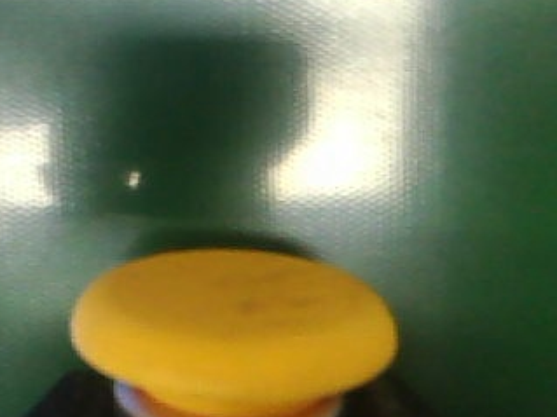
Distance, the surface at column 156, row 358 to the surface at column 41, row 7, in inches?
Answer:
2.5
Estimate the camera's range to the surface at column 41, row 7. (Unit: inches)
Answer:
5.3
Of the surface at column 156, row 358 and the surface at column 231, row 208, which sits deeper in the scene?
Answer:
surface at column 231, row 208
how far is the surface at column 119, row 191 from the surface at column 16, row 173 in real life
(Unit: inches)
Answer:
0.7
